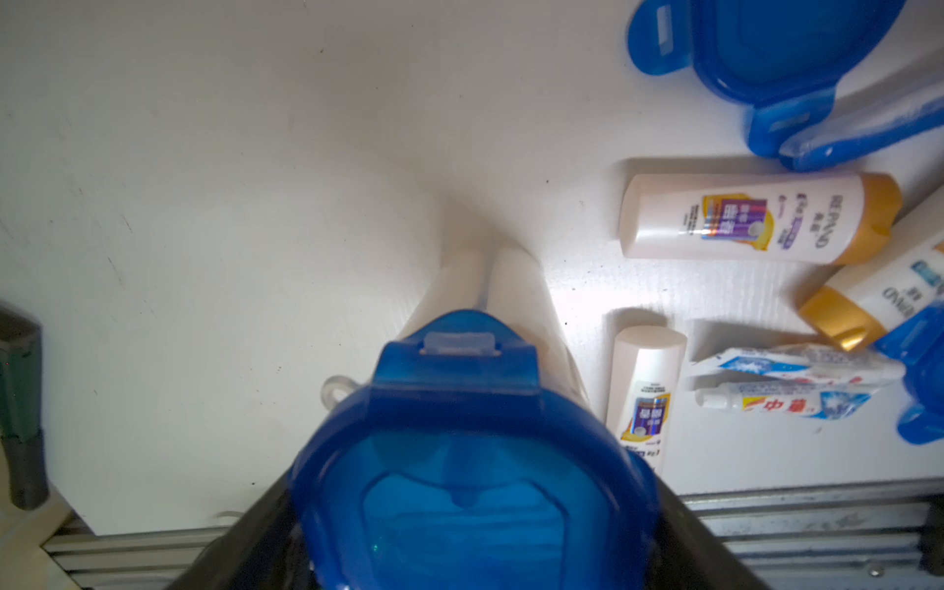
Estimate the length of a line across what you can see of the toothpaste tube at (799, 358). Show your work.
Real span: about 2.0 cm
Opposite edges: (798, 381), (801, 344)
Span in the image = sqrt((801 - 798)^2 + (381 - 344)^2) = 37 px
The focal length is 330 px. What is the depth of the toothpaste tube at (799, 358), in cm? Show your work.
Depth = focal length * real span / span in the image = 330 * 2.0 / 37 = 17.8 cm
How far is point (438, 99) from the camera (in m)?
0.171
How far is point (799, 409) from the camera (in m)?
0.200
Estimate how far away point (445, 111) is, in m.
0.172
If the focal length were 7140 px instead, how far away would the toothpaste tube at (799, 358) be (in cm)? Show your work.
Depth = focal length * real span / span in the image = 7140 * 2.0 / 37 = 385.9 cm
